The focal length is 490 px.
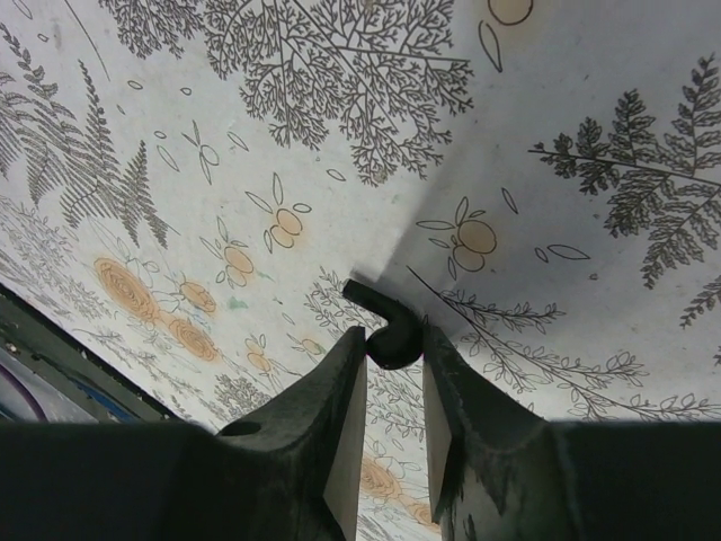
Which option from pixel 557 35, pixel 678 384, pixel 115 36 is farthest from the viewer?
pixel 115 36

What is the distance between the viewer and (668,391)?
0.117 metres

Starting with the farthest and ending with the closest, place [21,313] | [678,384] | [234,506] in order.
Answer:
[21,313] > [678,384] > [234,506]

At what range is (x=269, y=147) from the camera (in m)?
0.138

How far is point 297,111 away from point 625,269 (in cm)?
8.7

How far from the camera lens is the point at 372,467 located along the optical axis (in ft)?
0.756

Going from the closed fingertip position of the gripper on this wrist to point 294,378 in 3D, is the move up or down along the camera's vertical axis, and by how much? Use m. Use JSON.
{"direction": "down", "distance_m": 0.027}

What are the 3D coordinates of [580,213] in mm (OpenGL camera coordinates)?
(48, 12, -102)

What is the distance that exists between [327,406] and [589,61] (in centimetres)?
7.7

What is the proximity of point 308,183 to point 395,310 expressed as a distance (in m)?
0.045

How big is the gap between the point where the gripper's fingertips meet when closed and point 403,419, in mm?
56

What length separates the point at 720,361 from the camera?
0.343ft

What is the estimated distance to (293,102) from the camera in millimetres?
124

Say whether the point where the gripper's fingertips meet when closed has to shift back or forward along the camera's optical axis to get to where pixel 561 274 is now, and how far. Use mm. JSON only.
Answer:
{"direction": "back", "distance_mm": 36}

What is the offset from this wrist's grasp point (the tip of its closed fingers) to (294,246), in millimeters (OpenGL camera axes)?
(-32, 28, -10)

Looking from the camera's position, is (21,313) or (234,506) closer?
(234,506)

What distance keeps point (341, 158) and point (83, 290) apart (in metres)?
0.214

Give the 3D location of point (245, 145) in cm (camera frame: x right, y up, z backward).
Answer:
(-3.3, 3.6, -14.3)

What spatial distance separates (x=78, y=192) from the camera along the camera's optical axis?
8.31 inches

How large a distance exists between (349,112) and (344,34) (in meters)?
0.017

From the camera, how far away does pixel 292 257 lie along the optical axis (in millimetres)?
163

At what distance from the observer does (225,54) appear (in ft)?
0.413

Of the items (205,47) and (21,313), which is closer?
(205,47)

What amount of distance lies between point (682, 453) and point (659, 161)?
74 mm

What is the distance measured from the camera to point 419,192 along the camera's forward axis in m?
0.120

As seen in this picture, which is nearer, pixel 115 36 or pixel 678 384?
pixel 678 384

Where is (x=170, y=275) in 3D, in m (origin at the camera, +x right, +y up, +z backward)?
(-0.081, -0.002, -0.214)
